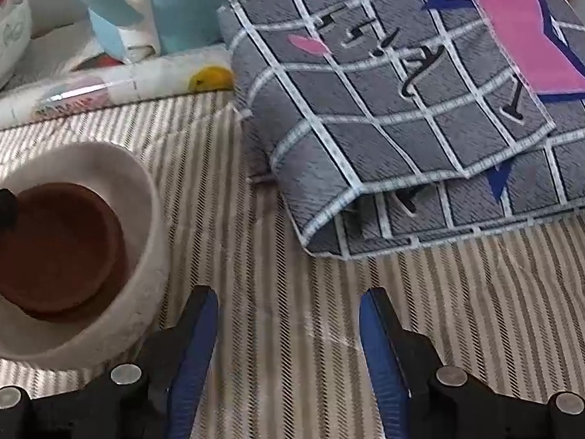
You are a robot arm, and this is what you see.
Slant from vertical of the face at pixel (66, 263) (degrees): 71
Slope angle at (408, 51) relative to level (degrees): 30
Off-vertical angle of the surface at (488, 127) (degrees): 79
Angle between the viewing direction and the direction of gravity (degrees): 33
